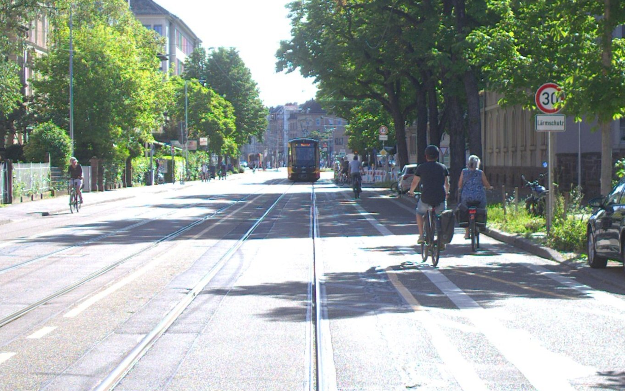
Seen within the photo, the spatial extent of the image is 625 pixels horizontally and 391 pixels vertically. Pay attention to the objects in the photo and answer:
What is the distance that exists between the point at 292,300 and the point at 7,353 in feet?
16.6

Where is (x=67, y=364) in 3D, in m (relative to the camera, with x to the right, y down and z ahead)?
(-1.76, 1.21, 11.36)

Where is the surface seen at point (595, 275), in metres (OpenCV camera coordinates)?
(3.87, 1.08, 21.57)

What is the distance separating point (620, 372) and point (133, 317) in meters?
5.45

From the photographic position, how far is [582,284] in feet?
64.1

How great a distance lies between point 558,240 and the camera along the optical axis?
27.4 metres

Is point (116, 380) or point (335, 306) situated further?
point (335, 306)

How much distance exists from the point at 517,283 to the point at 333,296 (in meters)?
3.33

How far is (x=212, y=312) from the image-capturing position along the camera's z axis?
15.5 m

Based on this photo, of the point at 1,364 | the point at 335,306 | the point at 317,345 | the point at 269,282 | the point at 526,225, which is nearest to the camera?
the point at 1,364

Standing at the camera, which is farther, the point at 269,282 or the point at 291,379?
the point at 269,282

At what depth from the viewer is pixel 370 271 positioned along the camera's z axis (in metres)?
20.9

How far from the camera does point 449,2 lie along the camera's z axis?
52.3m

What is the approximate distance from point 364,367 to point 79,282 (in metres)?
8.62

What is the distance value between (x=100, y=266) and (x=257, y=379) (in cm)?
1121

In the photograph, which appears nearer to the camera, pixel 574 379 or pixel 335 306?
pixel 574 379

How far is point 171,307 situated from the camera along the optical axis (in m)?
16.1

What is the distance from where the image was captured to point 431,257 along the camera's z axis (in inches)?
965

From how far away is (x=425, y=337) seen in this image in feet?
43.4

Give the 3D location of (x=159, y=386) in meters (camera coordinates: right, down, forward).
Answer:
(-1.02, 1.27, 10.54)

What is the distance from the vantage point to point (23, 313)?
15411 millimetres

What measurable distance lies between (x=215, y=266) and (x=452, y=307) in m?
6.59

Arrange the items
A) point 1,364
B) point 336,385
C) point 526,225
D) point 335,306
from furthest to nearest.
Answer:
point 526,225 → point 335,306 → point 1,364 → point 336,385
